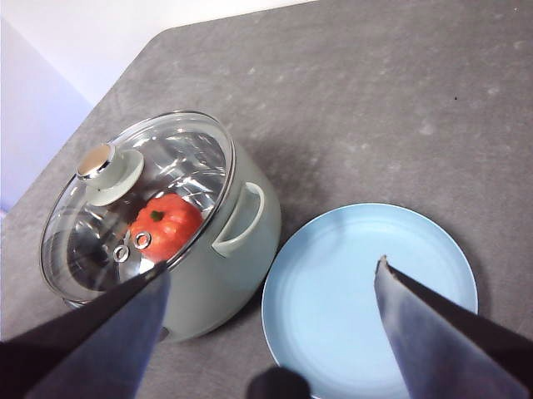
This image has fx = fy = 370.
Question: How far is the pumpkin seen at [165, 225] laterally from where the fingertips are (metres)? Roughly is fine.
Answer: About 0.11 metres left.

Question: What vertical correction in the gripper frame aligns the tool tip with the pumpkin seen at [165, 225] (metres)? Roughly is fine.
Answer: Go 0.10 metres down.

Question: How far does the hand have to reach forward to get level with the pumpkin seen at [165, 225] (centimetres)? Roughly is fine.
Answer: Still 24 centimetres.

